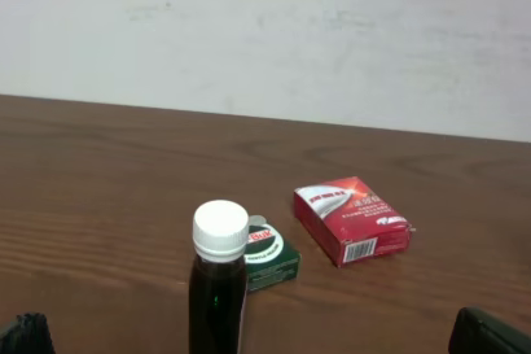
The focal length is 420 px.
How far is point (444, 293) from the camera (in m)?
0.34
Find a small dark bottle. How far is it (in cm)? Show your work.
Position in the image: (219, 222)
Edges: (189, 288), (246, 289)
Size in pixels = √((246 − 189)² + (289 − 288)²) = 57 px
Physical size ≈ 3.1 cm
Depth = focal length × physical size / size in pixels = 420 × 3.1 / 57 = 22.8 cm
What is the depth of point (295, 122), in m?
0.61
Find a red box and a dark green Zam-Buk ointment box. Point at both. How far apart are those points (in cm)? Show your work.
Red box: pixel (360, 231), depth ≈ 34.9 cm
Dark green Zam-Buk ointment box: pixel (271, 257), depth ≈ 32.3 cm
Gap in the image plane ≈ 7.8 cm
Depth gap = 34.9 − 32.3 = 2.6 cm
Total distance = √(gap in the image plane² + depth gap²) = √(7.8² + 2.6²) = 8.2 cm
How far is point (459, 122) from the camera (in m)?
0.59
